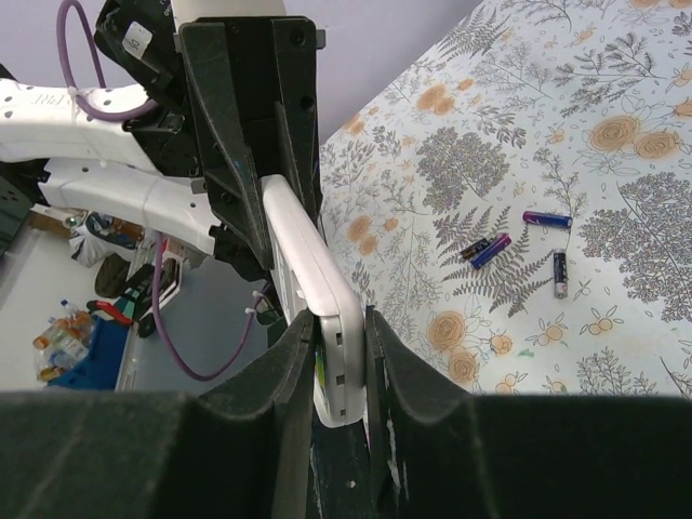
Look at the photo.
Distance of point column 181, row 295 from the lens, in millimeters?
I'd say 859 mm.
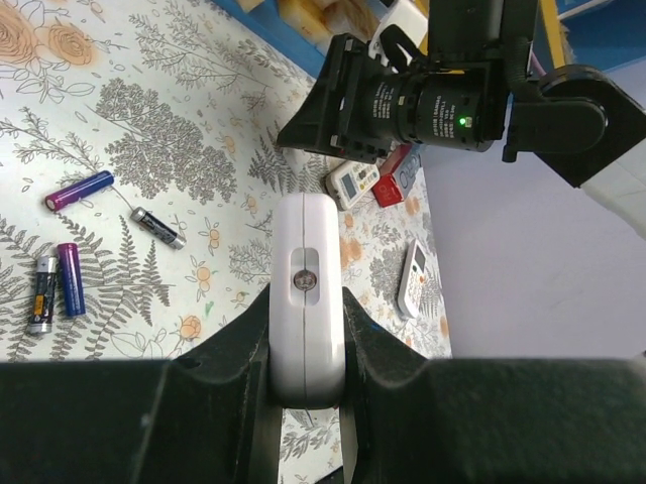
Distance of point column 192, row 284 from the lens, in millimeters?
I'd say 306 mm.
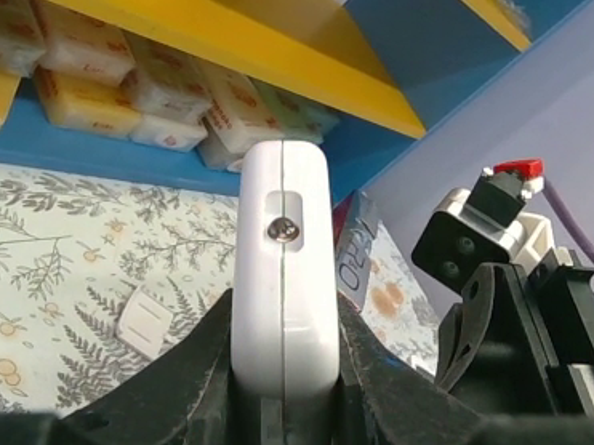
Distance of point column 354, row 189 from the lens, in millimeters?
I'd say 715 mm.
